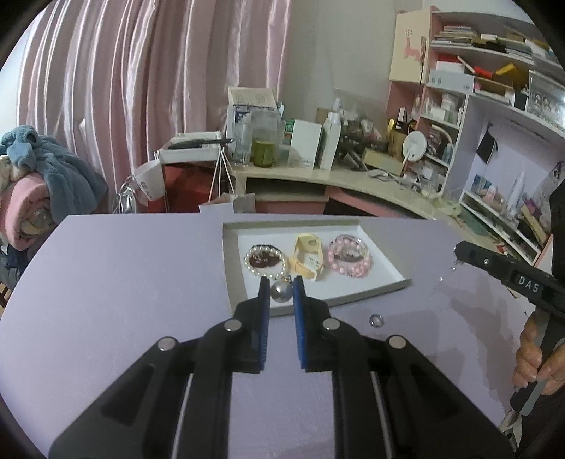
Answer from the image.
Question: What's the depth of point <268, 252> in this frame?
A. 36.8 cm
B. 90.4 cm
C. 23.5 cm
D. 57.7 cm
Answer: A

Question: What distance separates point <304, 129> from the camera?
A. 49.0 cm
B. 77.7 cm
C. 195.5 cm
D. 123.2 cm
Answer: B

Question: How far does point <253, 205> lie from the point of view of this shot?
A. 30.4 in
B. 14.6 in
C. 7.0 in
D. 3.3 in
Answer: A

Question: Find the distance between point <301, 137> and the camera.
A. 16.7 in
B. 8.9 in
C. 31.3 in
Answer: C

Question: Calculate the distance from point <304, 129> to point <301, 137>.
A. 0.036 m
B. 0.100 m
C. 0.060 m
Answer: A

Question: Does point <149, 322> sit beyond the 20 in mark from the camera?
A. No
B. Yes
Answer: A

